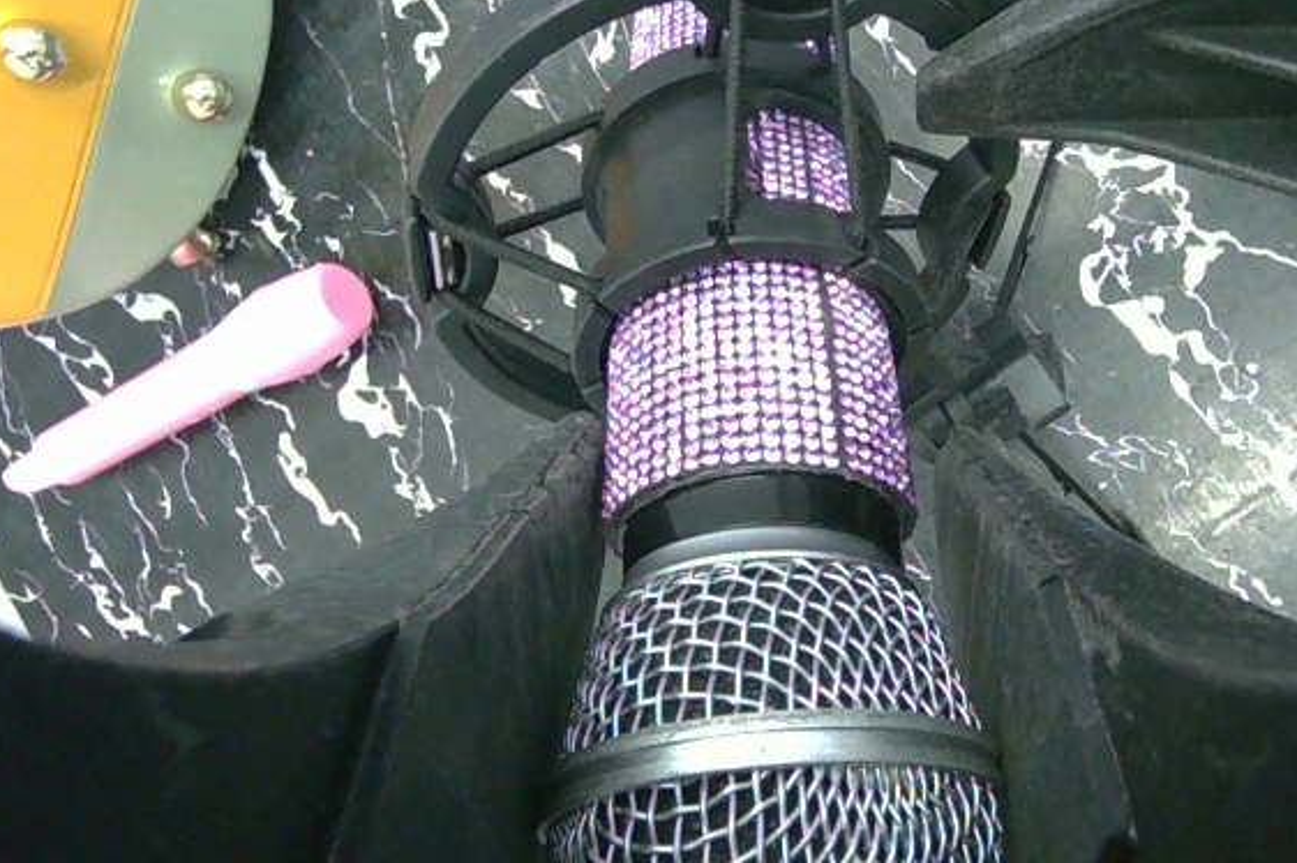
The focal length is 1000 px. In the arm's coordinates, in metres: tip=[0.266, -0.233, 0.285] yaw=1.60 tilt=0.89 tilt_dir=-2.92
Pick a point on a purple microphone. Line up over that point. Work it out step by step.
Purple microphone: at (774, 730)
Where the gripper would land: (771, 437)
Offset right in the picture ≈ 0.015 m
Offset up in the picture ≈ -0.018 m
Picture right, in the arm's axes = (cos(yaw), sin(yaw)) = (cos(1.60), sin(1.60)) = (-0.029, 1.000)
Picture up, in the arm's axes = (-sin(yaw), cos(yaw)) = (-1.000, -0.029)
Move = offset right · picture right + offset up · picture up = 0.015 · (-0.029, 1.000) + (-0.018) · (-1.000, -0.029) = (0.018, 0.016) m
New position = tip + move = (0.266, -0.233) + (0.018, 0.016) = (0.284, -0.217) m
Distance to move = √(0.018² + 0.016²) = 0.024 m
Already lined up (within 0.02 m)? 0.024 ≥ 0.02, so no
